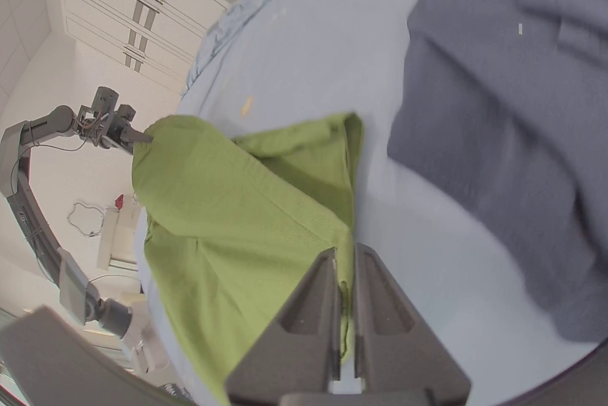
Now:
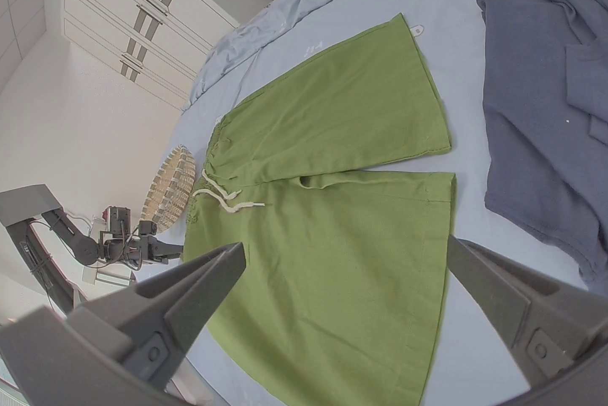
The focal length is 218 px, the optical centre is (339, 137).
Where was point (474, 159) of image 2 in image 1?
[388, 96]
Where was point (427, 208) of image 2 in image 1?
[319, 160]
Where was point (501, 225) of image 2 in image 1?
[410, 185]
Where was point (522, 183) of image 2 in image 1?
[439, 120]
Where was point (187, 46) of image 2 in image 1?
[185, 32]
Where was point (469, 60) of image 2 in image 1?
out of view
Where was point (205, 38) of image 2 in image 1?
[201, 23]
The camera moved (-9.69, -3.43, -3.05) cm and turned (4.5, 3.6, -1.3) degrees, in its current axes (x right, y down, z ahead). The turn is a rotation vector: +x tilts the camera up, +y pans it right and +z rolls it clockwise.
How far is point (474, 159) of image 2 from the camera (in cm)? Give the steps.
Same point in image 1: (388, 96)
Lens distortion: too large to triangulate
Depth by eye ~ 17.6 cm
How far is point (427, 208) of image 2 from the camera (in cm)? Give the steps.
Same point in image 1: (319, 160)
Lens distortion: small
Without the rotation = (319, 160) rotated by (-4.5, -3.6, 1.3) degrees = (304, 177)
Disparity in x = 304 - 427 = -123 px
Pixels from centre = 304 - 339 = -35 px
Depth = (focal length * move right - pixels from centre * move ahead) / disparity = (218 * (-9.69) - (-35) * (-3.05)) / (-123) = (-2112.42 - 106.75) / (-123) = -2219.17 / (-123) = 18.0 cm
